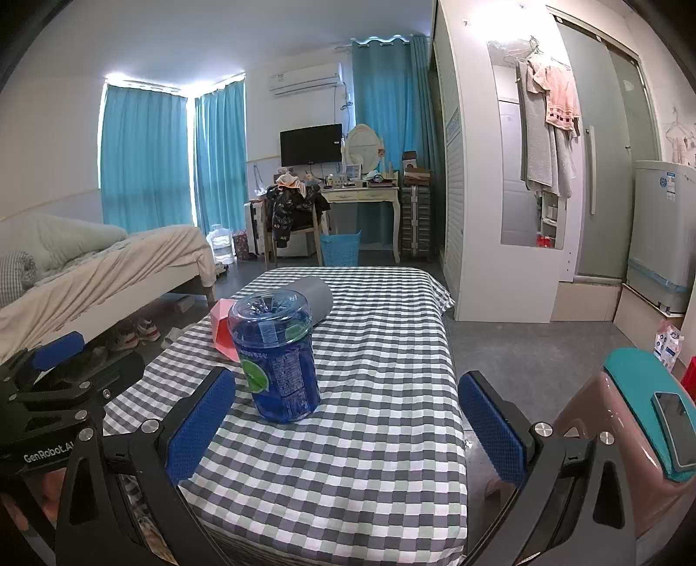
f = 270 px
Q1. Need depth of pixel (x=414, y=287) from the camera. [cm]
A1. 50 cm

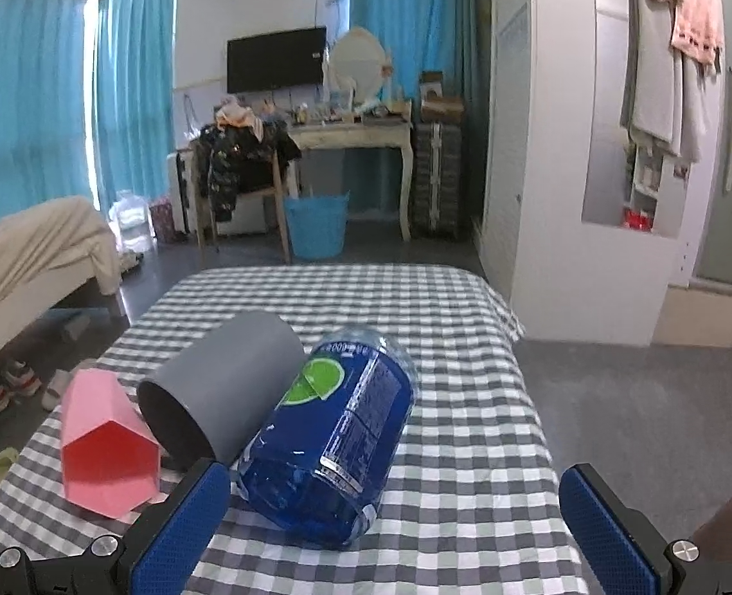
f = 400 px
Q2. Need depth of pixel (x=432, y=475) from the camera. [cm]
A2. 21 cm

